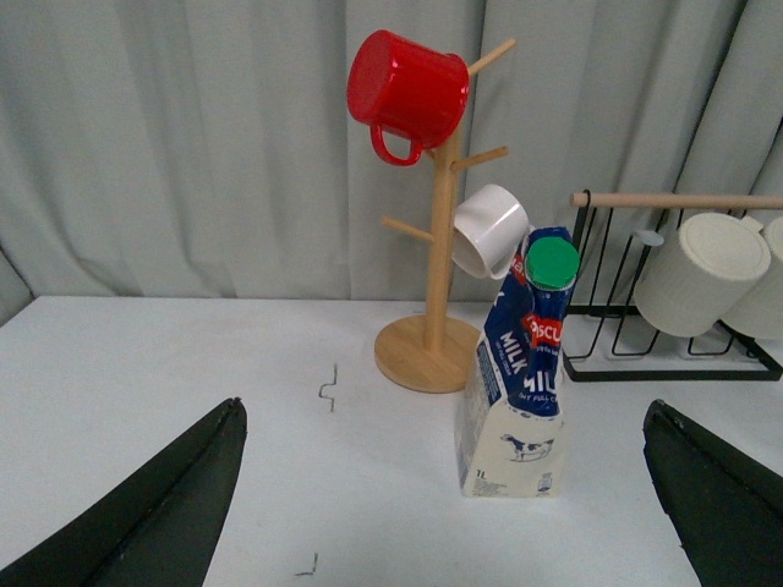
**Question:** To tow the wooden mug tree farther from the green cap at pixel (553, 257), which way should the robot drag it, left or right?
**Answer:** left

**Question:** First claim: the cup is not nearer the camera than the wooden mug tree. Second claim: the wooden mug tree is not nearer the camera than the cup. Which is accurate, the first claim or the second claim?
**Answer:** the second claim

**Question:** Which of the cup or the wooden mug tree would a ball rolled straight from the camera at constant speed take longer to hit, if aimed at each in turn?
**Answer:** the wooden mug tree

**Question:** If the camera pans steadily, which direction, right or left, keeps the green cap at pixel (553, 257) in view the longest?
**Answer:** right

